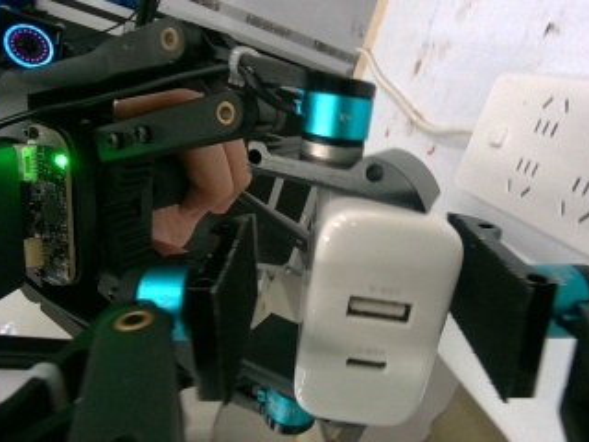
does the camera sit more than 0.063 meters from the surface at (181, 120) yes
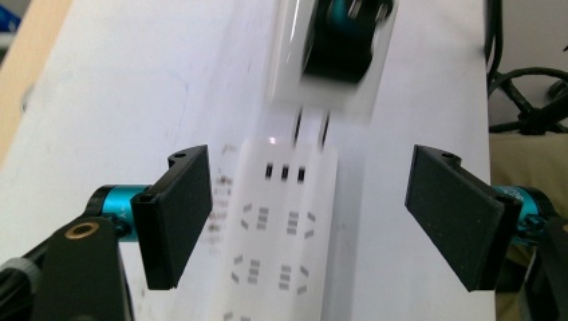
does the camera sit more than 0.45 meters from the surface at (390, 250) no
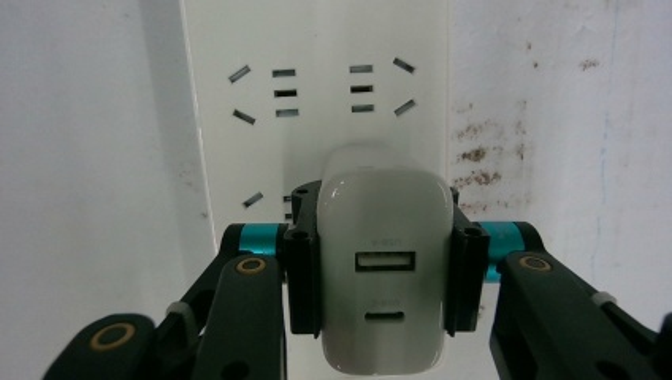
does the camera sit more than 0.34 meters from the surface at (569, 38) no
